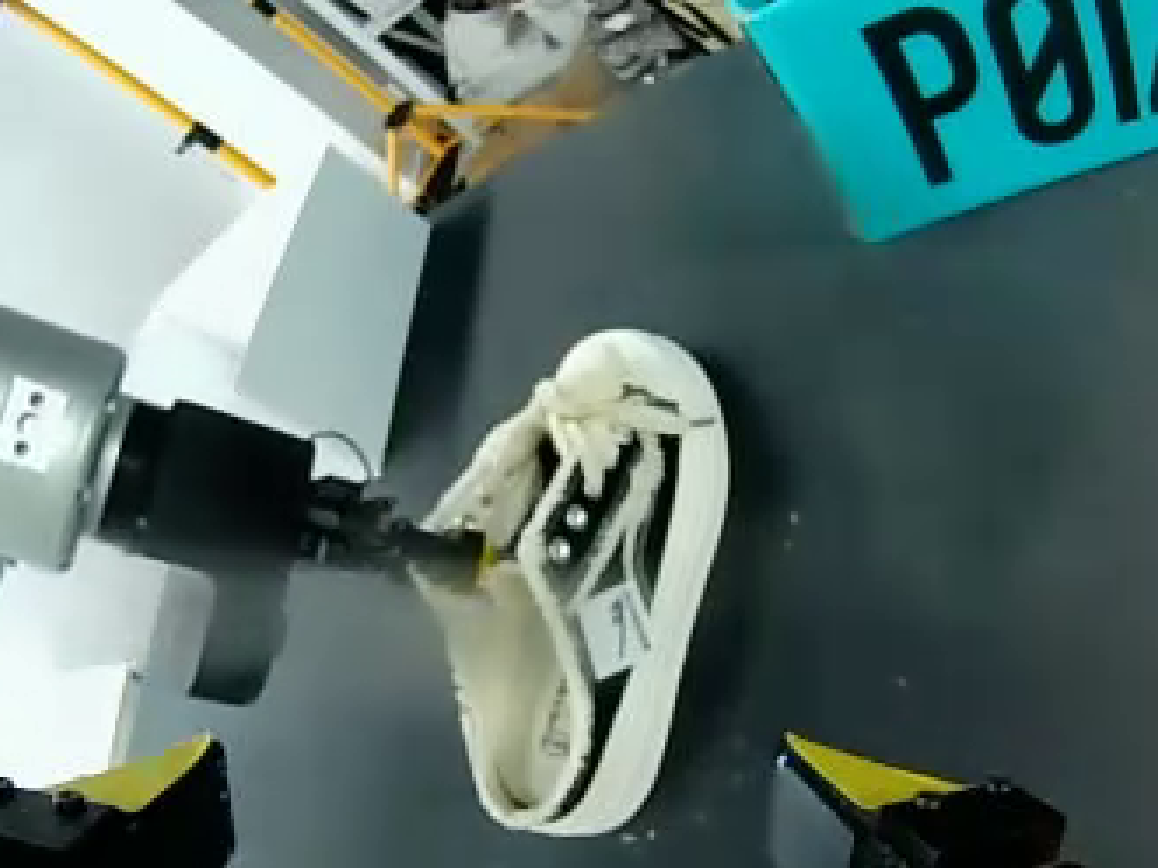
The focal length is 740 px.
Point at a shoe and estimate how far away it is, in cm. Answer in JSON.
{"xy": [596, 488], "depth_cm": 33.6}
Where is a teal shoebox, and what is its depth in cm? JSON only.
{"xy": [970, 12], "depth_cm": 21.9}
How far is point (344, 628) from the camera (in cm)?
52.3
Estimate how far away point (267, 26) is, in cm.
189.6
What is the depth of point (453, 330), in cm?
59.8
